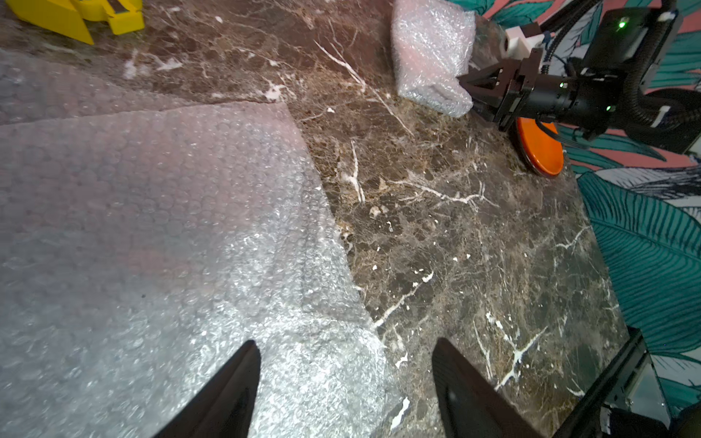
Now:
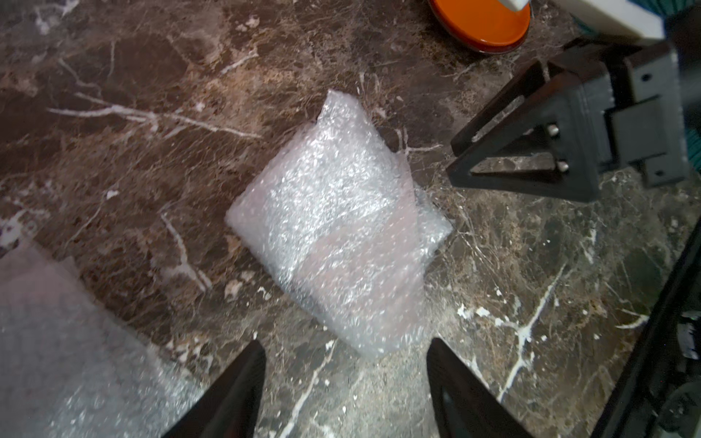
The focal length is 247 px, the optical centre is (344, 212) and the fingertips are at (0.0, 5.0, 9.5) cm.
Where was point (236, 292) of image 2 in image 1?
[376, 214]
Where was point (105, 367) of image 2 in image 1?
[301, 207]
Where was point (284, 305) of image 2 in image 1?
[398, 241]
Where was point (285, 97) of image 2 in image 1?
[430, 122]
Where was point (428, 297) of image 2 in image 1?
[472, 293]
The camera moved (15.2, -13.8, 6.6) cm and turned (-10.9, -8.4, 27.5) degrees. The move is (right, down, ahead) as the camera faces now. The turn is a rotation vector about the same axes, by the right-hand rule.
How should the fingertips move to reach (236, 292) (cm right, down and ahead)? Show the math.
Match in image 1: (376, 214)
Lens distortion: small
Without the rotation = (376, 214) rotated by (10.9, 8.4, -27.5) degrees = (399, 143)
Parallax in x = 399 - 236 = 163 px
Pixels from centre = 399 - 344 = 55 px
Depth = (focal length × move right - pixels from centre × move ahead) / parallax = (247 × 15.2 - 55 × 6.6) / 163 = (3754.4 - 363) / 163 = 3391.4 / 163 = 20.8 cm
Right of the camera ≈ -9.2 cm
Down from the camera ≈ 6.3 cm
From the fingertips = (right, down, depth) - fingertips = (-9.2, 6.3, 20.8) - (0.0, 5.0, 9.5) = (-9.2, 1.3, 11.3) cm
Between the fingers? no
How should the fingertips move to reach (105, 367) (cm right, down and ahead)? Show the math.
Match in image 1: (301, 207)
Lens distortion: small
Without the rotation = (301, 207) rotated by (10.9, 8.4, -27.5) degrees = (327, 174)
Parallax in x = 327 - 105 = 222 px
Pixels from centre = 327 - 344 = -17 px
Depth = (focal length × move right - pixels from centre × move ahead) / parallax = (247 × 15.2 - (-17) × 6.6) / 222 = (3754.4 - (-112.2)) / 222 = 3866.6 / 222 = 17.4 cm
Right of the camera ≈ -16.9 cm
Down from the camera ≈ 10.3 cm
From the fingertips = (right, down, depth) - fingertips = (-16.9, 10.3, 17.4) - (0.0, 5.0, 9.5) = (-16.9, 5.3, 7.9) cm
Between the fingers? no
